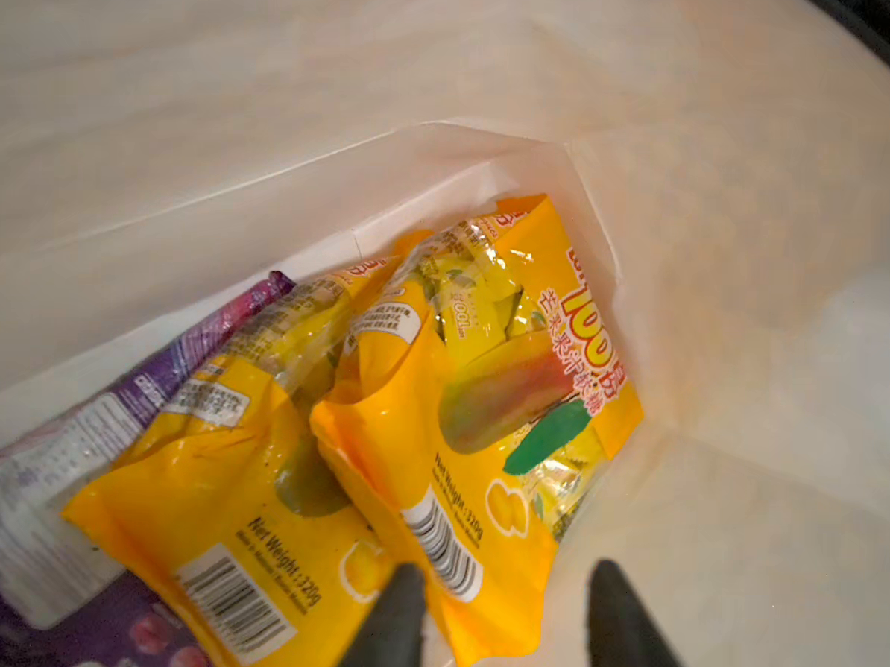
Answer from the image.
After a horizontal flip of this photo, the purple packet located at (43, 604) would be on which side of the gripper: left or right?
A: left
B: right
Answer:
B
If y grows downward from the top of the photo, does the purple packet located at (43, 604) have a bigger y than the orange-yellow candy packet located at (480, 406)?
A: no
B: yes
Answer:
B
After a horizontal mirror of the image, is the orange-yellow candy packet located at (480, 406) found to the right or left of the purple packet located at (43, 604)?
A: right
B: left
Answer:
B
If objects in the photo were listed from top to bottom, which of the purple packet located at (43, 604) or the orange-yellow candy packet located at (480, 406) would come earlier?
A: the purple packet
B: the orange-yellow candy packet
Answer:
B
